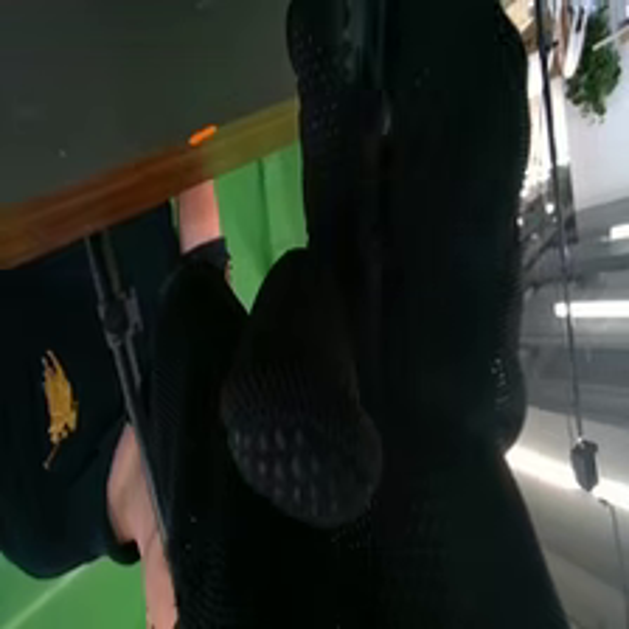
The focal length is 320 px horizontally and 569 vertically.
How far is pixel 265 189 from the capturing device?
1210 mm

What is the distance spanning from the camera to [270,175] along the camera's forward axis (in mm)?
1210

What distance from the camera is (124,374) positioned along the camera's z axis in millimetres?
365
